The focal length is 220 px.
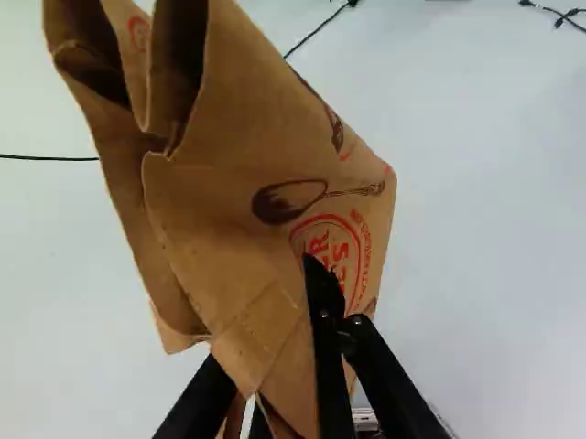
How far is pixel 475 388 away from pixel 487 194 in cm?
67.5

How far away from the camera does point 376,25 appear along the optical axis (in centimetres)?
100.3

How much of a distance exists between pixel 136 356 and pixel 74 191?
0.805 metres

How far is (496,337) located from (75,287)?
5.351 ft

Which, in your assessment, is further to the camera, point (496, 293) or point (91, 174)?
point (91, 174)

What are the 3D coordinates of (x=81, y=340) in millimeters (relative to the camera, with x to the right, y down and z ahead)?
(-892, 459, 863)

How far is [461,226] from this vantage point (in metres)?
0.797

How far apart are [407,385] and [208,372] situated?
8.6cm

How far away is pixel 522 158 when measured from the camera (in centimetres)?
82.4

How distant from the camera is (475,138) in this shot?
0.857 meters

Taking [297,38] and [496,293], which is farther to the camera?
[297,38]

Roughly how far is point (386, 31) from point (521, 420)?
1.588 m

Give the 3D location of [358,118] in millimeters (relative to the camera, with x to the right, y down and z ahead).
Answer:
(246, -466, 922)

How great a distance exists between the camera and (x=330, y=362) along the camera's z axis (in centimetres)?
10.1

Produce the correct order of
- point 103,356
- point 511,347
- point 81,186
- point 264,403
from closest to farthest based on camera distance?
point 264,403, point 511,347, point 103,356, point 81,186

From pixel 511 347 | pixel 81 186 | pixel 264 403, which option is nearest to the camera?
pixel 264 403

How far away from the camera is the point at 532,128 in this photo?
844 mm

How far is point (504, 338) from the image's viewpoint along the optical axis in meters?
0.710

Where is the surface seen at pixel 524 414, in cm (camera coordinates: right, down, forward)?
(70.6, 58.9, 64.2)

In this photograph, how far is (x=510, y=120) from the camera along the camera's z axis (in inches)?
33.78

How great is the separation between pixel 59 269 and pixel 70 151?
1.872 ft

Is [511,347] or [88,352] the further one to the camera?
[88,352]

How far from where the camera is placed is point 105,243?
93.5 cm
